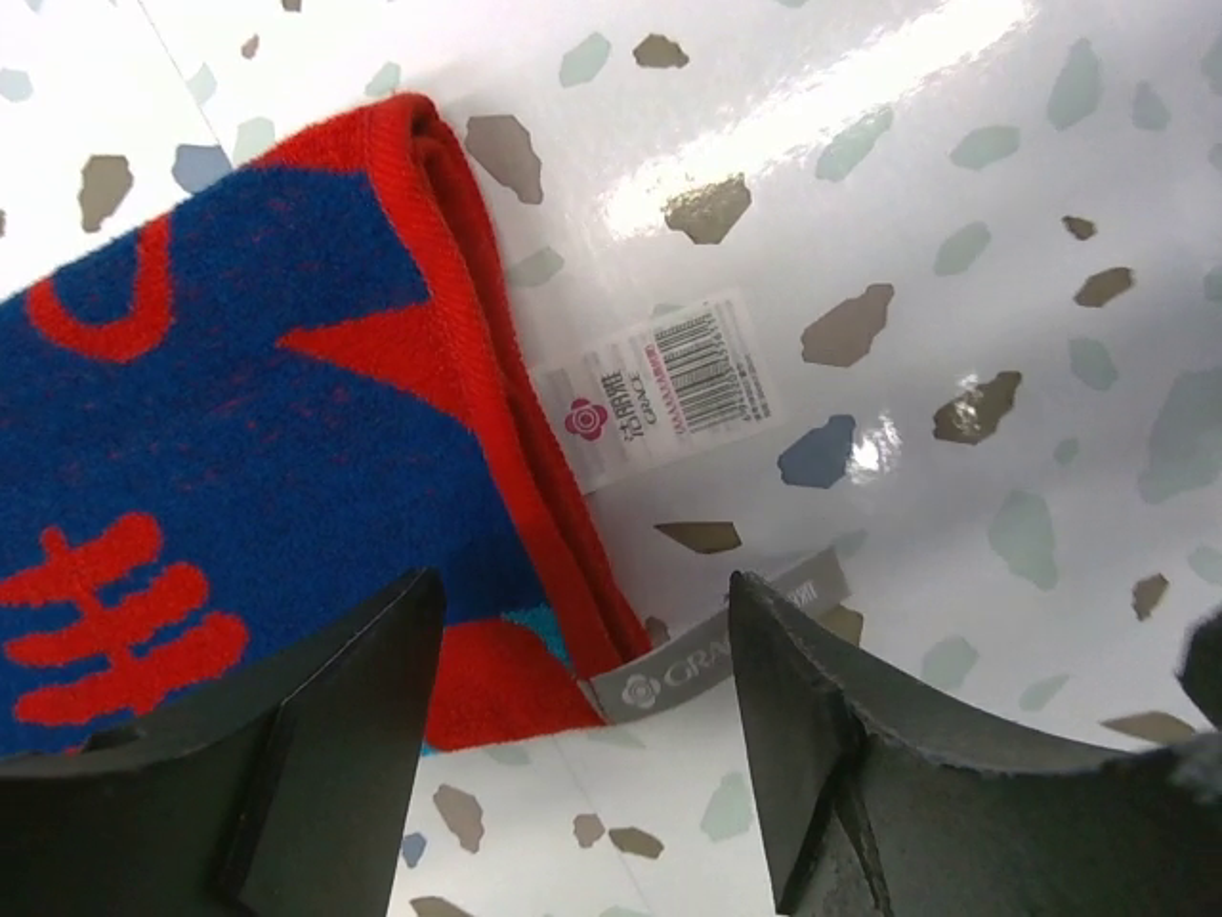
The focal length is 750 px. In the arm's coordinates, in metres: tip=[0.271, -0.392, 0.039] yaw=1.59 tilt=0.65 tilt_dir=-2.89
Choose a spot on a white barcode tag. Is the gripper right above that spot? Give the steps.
White barcode tag: at (676, 386)
Where the gripper would land: (582, 587)
Offset right in the image ~ 0.016 m
Offset up in the image ~ 0.039 m
Image right, in the arm's axes = (cos(yaw), sin(yaw)) = (cos(1.59), sin(1.59)) = (-0.019, 1.000)
Image up, in the arm's axes = (-sin(yaw), cos(yaw)) = (-1.000, -0.019)
Move = offset right * image right + offset up * image up = 0.016 * (-0.019, 1.000) + 0.039 * (-1.000, -0.019) = (-0.039, 0.015) m
New position = tip + move = (0.271, -0.392) + (-0.039, 0.015) = (0.232, -0.377) m
Length of the move = sqrt((-0.039)**2 + 0.015**2) = 0.042 m
Lined up (within 0.02 m)? 0.042 >= 0.02, so no
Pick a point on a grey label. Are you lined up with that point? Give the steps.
Grey label: at (684, 667)
Where the gripper would land: (582, 587)
Offset right in the image ~ 0.021 m
Offset up in the image ~ -0.014 m
Image right, in the arm's axes = (cos(yaw), sin(yaw)) = (cos(1.59), sin(1.59)) = (-0.019, 1.000)
Image up, in the arm's axes = (-sin(yaw), cos(yaw)) = (-1.000, -0.019)
Move = offset right * image right + offset up * image up = 0.021 * (-0.019, 1.000) + (-0.014) * (-1.000, -0.019) = (0.014, 0.021) m
New position = tip + move = (0.271, -0.392) + (0.014, 0.021) = (0.285, -0.371) m
Length of the move = sqrt(0.014**2 + 0.021**2) = 0.025 m
Lined up (within 0.02 m)? 0.025 >= 0.02, so no
